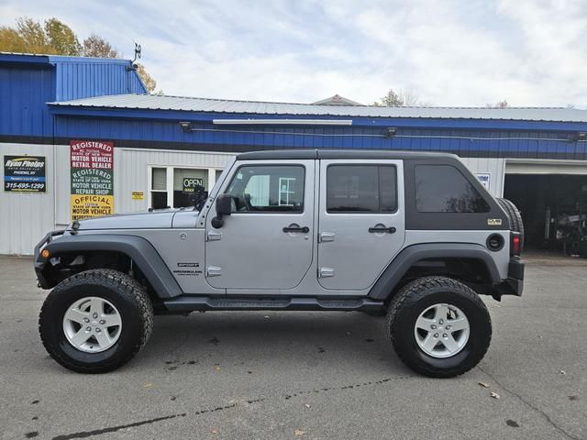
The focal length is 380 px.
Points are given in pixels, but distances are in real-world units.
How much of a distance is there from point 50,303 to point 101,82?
10498mm

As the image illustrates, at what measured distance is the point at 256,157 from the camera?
12.2ft

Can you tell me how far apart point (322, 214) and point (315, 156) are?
1.94ft

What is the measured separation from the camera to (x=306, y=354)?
3980 mm

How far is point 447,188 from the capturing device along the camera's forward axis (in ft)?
12.1

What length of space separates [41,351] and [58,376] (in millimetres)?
704

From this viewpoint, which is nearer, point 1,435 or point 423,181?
point 1,435

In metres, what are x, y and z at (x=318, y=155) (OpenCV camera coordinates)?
(0.25, -0.64, 3.72)

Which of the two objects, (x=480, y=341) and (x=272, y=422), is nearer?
(x=272, y=422)

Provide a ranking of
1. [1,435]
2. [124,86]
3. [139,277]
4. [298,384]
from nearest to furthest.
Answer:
[1,435]
[298,384]
[139,277]
[124,86]

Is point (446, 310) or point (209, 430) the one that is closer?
point (209, 430)

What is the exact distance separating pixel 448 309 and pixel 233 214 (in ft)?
7.20

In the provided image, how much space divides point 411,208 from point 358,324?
203 cm

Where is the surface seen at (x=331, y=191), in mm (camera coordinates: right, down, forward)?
(369, -280, 3668)

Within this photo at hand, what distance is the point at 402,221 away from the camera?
3602 mm

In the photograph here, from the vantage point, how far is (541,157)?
32.7 ft

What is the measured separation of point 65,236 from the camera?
3.61 m

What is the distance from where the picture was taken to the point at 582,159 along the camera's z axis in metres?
10.0

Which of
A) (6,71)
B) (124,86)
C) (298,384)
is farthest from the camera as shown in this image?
(124,86)

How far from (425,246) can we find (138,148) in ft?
26.4

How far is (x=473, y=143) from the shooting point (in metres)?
9.84

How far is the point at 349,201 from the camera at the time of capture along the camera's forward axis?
367 cm

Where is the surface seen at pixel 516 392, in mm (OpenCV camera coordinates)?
(1909, 1478, 3232)
